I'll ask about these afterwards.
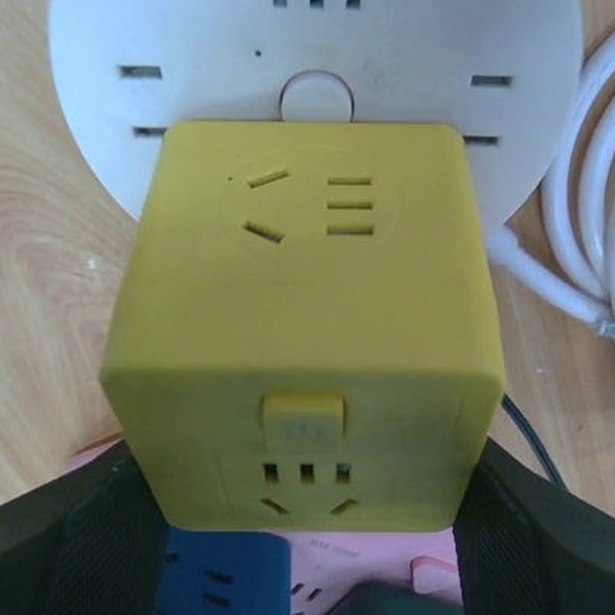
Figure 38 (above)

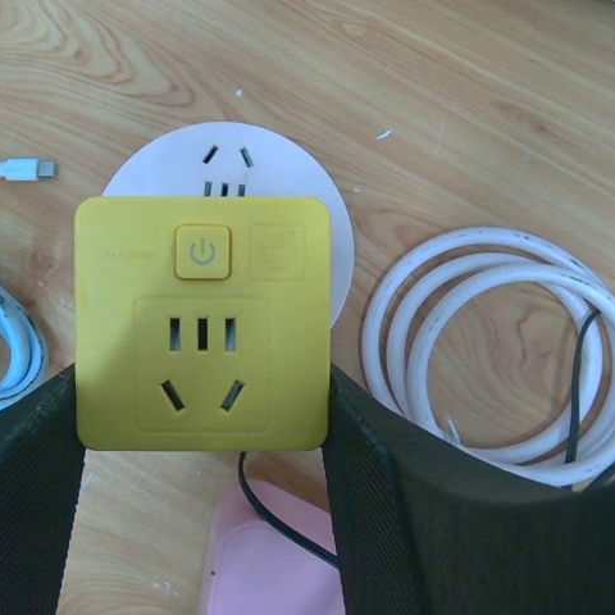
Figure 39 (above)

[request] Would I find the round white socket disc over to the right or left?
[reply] Left.
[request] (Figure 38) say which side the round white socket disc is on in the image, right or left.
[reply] Right.
